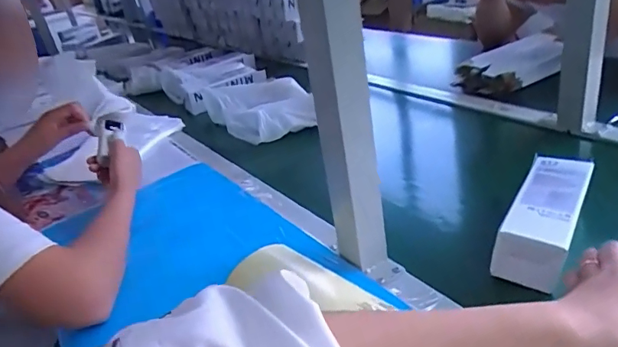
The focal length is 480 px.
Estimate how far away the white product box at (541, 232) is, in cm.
53.3
